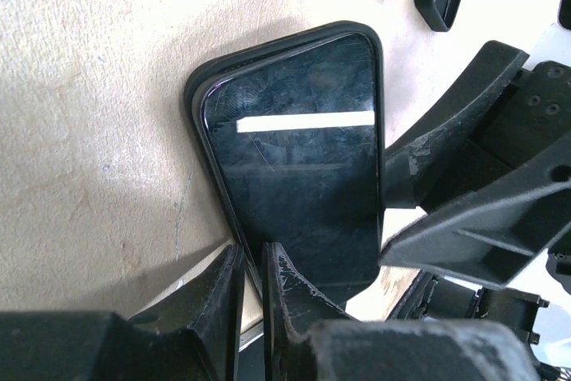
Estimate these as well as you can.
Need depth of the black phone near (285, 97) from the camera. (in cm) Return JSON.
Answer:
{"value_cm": 13.0}
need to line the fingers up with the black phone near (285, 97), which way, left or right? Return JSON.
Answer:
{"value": "right"}
